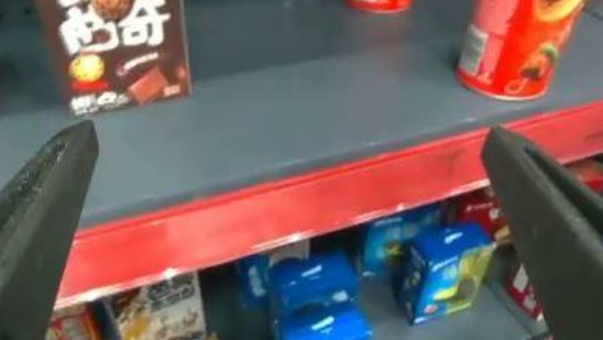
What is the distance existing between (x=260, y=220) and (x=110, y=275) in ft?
0.331

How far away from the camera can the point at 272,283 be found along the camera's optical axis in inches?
22.82

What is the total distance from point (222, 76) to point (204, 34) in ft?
0.255

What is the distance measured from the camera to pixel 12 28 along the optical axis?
449 mm

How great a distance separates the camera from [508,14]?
1.256 feet

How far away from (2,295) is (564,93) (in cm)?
42.5

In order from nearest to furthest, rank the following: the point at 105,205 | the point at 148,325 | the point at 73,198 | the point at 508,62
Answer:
the point at 73,198 → the point at 105,205 → the point at 508,62 → the point at 148,325

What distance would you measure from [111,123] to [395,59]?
0.247 meters

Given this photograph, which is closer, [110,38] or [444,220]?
[110,38]

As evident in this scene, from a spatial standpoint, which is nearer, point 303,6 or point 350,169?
point 350,169

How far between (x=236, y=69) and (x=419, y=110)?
0.150m

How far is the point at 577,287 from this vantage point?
94mm

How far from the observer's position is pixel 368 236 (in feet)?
2.374

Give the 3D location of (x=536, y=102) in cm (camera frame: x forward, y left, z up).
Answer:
(39.9, -17.9, 5.2)

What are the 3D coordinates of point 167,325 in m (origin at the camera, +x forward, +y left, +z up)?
(0.565, 0.157, -0.182)

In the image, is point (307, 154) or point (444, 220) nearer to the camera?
point (307, 154)

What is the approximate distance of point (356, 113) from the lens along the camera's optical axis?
1.235 ft

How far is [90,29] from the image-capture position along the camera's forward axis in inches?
12.68

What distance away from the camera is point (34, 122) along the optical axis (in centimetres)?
33.8

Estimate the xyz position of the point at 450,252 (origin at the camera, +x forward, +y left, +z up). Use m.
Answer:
(0.689, -0.197, -0.111)

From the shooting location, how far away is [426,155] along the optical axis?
366 mm

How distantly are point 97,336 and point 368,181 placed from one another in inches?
16.93

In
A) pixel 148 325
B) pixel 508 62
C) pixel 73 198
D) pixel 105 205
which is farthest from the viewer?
pixel 148 325
